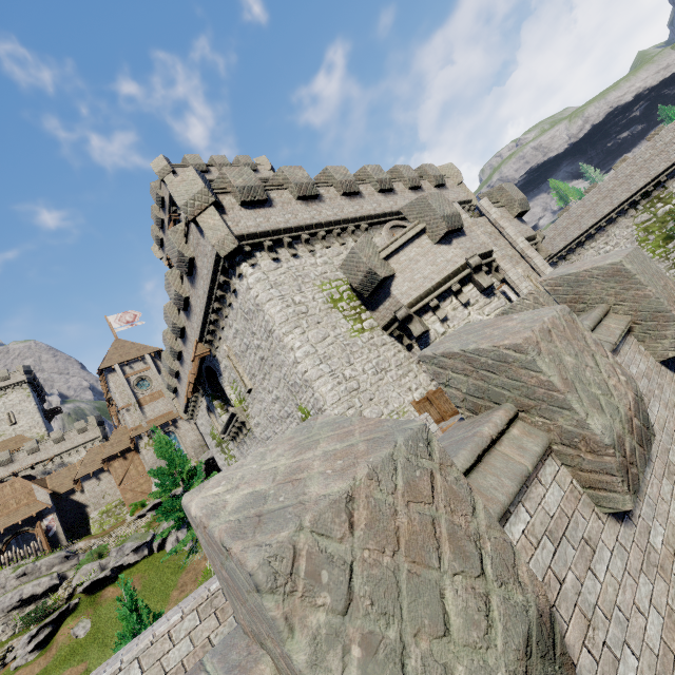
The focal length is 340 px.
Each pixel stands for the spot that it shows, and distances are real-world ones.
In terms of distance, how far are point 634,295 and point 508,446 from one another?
4507 millimetres

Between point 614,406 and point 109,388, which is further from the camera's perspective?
point 109,388

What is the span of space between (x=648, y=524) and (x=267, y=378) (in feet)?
43.0

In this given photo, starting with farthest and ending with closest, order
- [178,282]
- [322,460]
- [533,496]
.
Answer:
[178,282]
[533,496]
[322,460]

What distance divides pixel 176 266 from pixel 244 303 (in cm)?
469

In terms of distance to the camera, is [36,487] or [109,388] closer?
[36,487]

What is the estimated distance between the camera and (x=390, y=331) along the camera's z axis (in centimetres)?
1452

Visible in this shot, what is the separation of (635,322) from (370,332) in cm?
935

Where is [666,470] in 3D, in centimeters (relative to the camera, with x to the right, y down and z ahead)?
(398, 162, 409)

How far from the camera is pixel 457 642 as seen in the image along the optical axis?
1641 mm

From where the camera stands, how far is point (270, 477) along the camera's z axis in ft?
7.40

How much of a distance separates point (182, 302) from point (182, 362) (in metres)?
6.75

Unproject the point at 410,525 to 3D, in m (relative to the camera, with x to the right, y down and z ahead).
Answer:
(0.40, 1.03, 1.85)

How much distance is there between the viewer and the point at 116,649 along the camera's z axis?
11102mm

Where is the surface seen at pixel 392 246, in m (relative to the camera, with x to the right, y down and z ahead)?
(2.27, -3.74, 13.84)

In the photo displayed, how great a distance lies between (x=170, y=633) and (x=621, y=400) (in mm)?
6170

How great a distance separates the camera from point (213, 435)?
25.1 meters

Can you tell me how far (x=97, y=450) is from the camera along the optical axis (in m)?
41.0

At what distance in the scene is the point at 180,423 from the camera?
39656 millimetres

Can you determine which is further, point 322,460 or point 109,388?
point 109,388

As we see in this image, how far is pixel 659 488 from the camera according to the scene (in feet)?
12.6

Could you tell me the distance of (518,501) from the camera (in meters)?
2.91

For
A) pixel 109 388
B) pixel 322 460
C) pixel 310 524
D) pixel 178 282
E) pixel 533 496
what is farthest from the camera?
pixel 109 388
